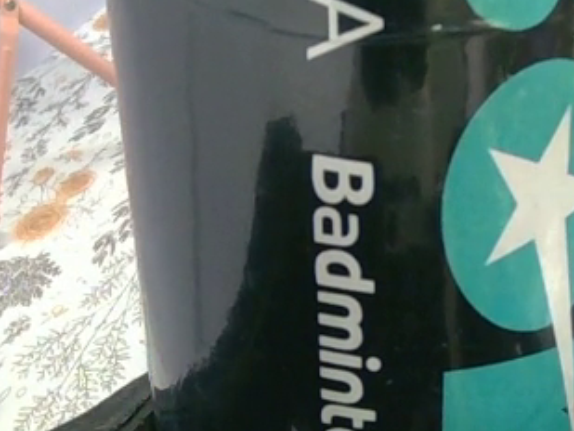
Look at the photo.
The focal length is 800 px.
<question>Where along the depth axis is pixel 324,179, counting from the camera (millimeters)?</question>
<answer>79 mm</answer>
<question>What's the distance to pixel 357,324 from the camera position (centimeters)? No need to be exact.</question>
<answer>8 cm</answer>
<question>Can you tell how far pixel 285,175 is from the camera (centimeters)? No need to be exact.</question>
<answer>8 cm</answer>
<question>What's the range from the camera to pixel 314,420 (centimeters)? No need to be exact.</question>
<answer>9 cm</answer>
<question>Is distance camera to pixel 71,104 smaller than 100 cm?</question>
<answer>yes</answer>
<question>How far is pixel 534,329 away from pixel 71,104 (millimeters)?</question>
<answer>673 mm</answer>
